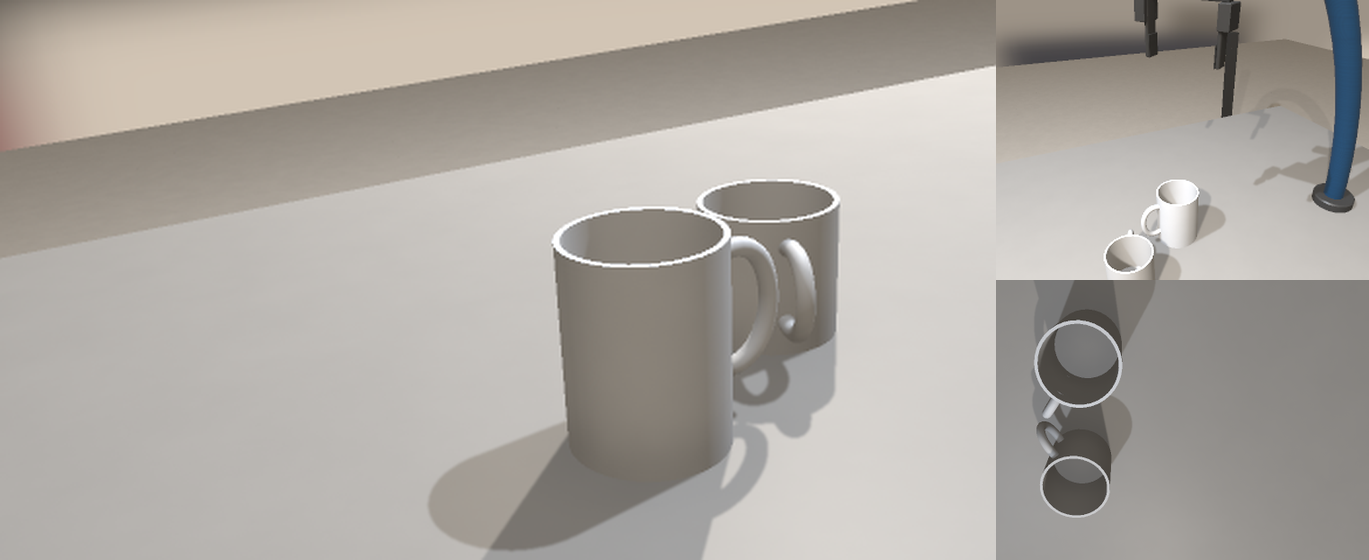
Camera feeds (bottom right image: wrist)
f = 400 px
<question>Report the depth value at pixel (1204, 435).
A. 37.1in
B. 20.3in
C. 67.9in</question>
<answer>B</answer>
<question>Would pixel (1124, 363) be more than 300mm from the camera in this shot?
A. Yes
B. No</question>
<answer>A</answer>
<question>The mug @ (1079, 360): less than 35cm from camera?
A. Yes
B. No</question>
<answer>B</answer>
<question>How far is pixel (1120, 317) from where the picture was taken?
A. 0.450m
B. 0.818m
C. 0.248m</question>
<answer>A</answer>
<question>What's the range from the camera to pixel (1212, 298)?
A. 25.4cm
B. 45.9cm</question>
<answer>B</answer>
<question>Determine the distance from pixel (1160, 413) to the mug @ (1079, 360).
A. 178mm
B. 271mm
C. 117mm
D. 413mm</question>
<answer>C</answer>
